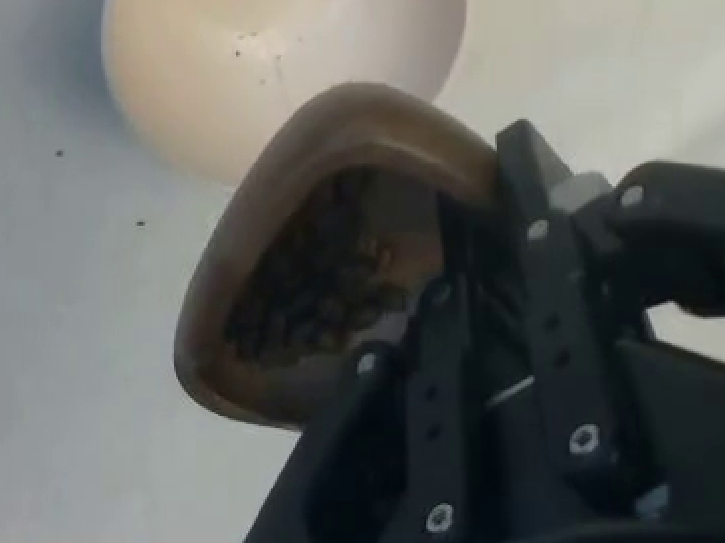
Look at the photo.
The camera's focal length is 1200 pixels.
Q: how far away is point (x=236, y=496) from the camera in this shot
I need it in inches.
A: 23.2
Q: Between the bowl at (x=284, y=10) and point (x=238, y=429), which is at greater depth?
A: point (x=238, y=429)
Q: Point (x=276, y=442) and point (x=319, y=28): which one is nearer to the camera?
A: point (x=319, y=28)
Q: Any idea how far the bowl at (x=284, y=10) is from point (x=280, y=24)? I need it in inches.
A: 0.2
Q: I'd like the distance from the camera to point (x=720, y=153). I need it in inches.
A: 21.4
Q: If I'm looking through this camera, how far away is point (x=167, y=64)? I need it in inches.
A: 16.2
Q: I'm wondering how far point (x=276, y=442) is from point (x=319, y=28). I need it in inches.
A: 8.6
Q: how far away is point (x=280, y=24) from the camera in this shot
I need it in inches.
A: 17.0
